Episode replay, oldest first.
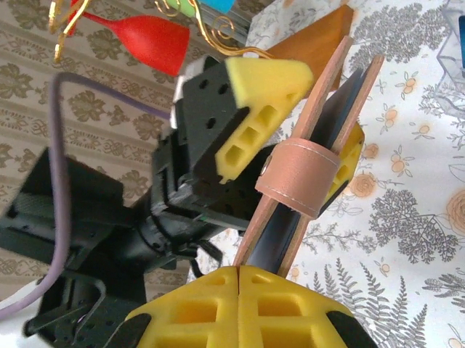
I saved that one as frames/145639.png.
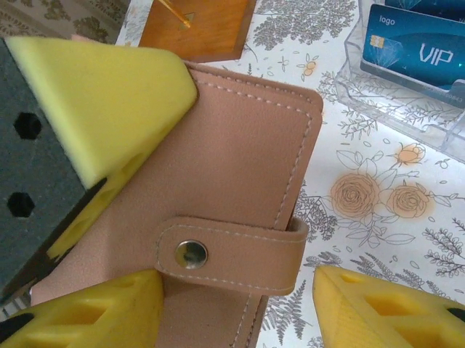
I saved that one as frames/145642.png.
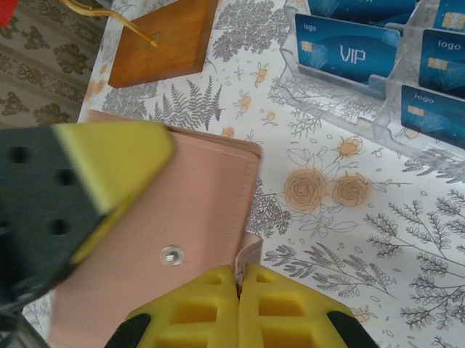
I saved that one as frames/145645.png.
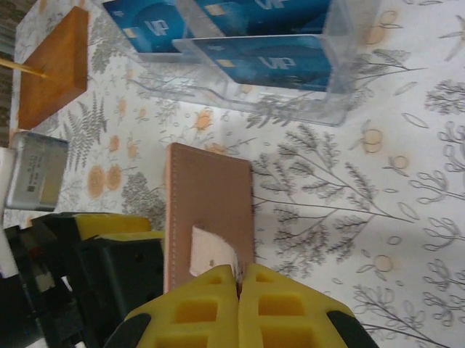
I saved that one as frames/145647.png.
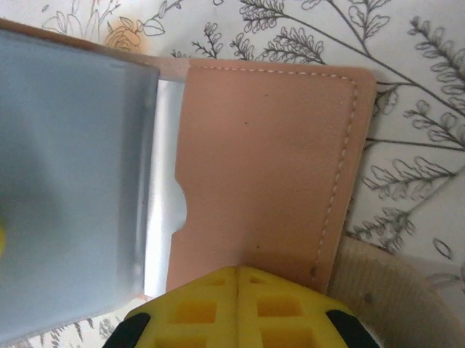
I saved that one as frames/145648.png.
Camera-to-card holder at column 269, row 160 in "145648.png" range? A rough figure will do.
The camera is 8 centimetres from the card holder at column 269, row 160 in "145648.png".

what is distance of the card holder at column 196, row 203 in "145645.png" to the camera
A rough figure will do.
About 11 centimetres from the camera.

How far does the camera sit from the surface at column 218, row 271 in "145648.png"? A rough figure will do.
9 centimetres.

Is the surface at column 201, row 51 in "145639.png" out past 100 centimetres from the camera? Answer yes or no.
No.

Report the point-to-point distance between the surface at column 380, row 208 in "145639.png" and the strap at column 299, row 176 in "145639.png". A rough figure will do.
Around 24 centimetres, point to point.

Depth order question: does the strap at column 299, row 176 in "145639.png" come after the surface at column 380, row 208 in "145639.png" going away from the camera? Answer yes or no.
No.

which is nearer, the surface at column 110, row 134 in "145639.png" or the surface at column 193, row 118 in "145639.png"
It's the surface at column 193, row 118 in "145639.png".

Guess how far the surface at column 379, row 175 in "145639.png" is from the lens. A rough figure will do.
The camera is 30 centimetres from the surface at column 379, row 175 in "145639.png".

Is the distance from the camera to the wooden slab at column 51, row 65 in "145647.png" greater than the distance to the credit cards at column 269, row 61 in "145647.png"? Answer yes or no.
Yes.

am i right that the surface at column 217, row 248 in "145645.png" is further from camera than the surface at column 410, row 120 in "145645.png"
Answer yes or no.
No.

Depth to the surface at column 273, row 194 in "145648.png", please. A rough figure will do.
I'd say 8 centimetres.

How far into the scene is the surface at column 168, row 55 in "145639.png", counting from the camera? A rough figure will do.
The depth is 46 centimetres.

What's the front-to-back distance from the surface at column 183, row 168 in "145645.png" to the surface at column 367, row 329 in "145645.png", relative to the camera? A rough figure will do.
That's about 10 centimetres.

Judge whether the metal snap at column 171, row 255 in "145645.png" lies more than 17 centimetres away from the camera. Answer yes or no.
No.

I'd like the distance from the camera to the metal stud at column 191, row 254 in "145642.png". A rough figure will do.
8 centimetres, roughly.

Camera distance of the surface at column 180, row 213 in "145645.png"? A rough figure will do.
I'd say 12 centimetres.

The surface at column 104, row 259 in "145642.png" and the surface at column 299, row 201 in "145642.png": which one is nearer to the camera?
It's the surface at column 104, row 259 in "145642.png".

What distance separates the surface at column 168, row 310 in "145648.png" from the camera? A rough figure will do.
Somewhere near 7 centimetres.

